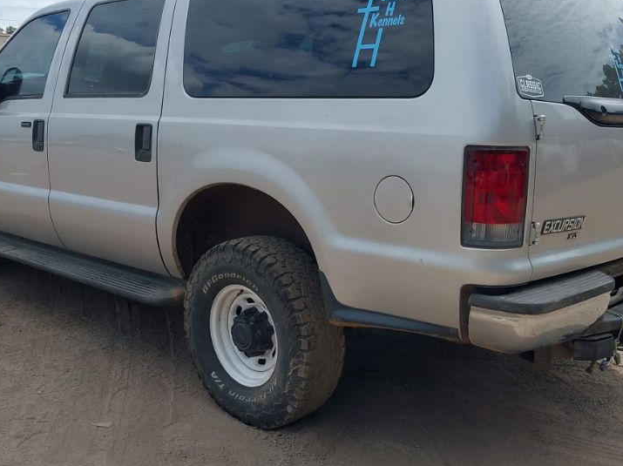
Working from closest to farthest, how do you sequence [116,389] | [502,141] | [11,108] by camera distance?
[502,141], [116,389], [11,108]

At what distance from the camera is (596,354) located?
10.2ft

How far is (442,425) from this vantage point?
3.59 metres

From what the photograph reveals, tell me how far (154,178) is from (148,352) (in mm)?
1202

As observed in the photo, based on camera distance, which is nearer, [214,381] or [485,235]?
[485,235]

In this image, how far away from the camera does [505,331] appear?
2.69 meters

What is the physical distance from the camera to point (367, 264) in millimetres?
2973

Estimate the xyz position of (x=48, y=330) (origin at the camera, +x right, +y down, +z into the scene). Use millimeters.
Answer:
(-1702, 629, 4832)

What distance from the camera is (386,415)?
3.68 metres

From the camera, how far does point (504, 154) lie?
267 cm

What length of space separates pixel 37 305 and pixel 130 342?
1.08 metres

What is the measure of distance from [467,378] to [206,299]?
152cm

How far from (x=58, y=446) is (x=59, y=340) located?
135 cm

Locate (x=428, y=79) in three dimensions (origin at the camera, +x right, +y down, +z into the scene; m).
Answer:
(0.45, -0.59, 2.81)

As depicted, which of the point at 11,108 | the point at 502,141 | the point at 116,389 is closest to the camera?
the point at 502,141

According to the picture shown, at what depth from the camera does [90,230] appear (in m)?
4.36

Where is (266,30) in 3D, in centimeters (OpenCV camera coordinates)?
(-22, -97, 349)

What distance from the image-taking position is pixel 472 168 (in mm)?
2656

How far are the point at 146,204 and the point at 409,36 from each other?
5.70 ft

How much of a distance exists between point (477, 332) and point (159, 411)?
178 centimetres

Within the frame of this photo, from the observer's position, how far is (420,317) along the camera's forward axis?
2925mm

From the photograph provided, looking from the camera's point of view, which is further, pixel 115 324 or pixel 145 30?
pixel 115 324

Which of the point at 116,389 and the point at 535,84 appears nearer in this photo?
the point at 535,84
